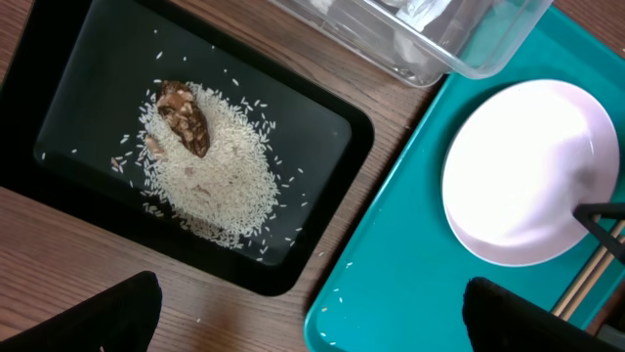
The lateral correction needed for the black tray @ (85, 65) is to the left.
In the end effector's own frame, reaching the small brown food scrap @ (181, 112) takes a move of 10.8 cm to the left, 0.5 cm up and 18.5 cm forward.
Measured from the camera, the black tray is 26.5 cm away.
